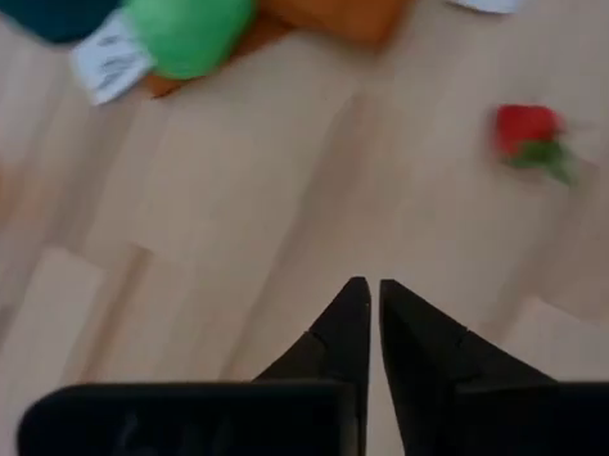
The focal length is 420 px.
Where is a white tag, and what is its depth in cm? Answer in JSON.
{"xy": [111, 58], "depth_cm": 24.0}
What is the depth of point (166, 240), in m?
0.25
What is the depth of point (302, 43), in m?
0.23
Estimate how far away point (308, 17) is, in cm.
21.1
